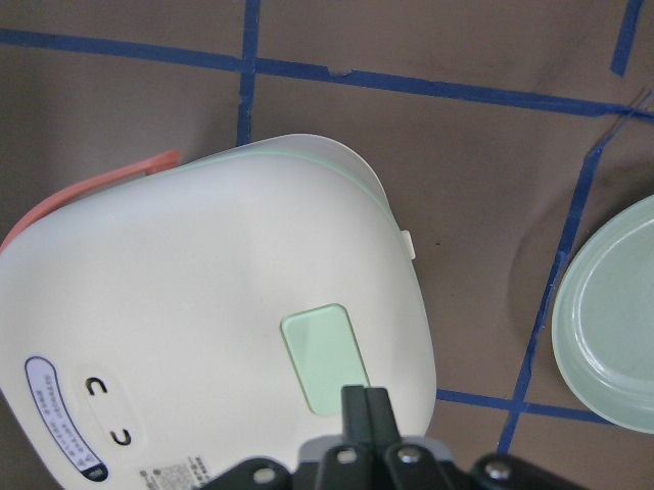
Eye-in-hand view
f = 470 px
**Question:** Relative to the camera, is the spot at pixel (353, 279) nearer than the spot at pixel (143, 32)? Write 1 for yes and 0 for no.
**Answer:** 1

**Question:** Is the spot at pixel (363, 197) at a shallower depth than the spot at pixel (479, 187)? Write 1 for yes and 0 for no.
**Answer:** 1

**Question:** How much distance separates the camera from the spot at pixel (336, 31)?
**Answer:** 31.1 centimetres

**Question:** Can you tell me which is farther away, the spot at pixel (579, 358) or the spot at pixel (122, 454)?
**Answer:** the spot at pixel (579, 358)

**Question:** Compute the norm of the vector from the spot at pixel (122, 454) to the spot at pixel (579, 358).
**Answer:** 31.3 centimetres

